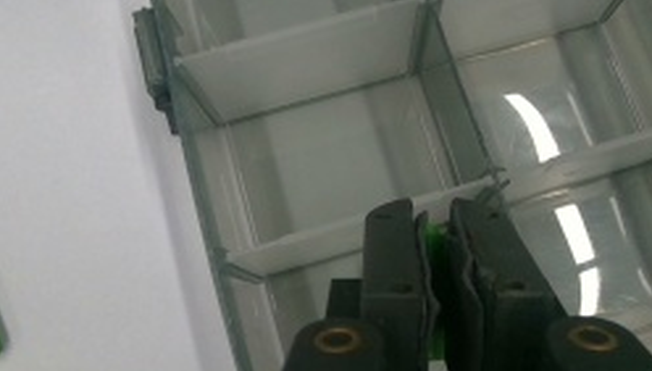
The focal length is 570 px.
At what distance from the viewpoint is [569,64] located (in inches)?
6.92

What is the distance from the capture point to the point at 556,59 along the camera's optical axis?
0.579 ft

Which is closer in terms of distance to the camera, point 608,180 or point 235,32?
point 608,180

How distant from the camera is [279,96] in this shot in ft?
0.56

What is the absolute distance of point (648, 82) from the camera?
17.2 cm

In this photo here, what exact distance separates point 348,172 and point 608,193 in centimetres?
7.9

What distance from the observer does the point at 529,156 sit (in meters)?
0.17

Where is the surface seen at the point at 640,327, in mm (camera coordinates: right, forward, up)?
(91, 156, -41)

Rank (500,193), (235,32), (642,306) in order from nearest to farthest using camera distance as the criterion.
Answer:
(500,193) → (642,306) → (235,32)

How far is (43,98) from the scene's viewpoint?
186 mm

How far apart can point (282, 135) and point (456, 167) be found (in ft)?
0.17

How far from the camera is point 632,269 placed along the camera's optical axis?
0.525 feet

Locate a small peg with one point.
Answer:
(432, 248)

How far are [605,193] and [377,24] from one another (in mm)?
85

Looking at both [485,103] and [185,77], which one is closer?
[185,77]

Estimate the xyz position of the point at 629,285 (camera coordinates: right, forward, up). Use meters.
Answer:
(0.089, 0.159, -0.029)

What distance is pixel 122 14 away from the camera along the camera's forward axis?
19.1 centimetres

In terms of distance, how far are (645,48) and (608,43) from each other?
0.46 inches
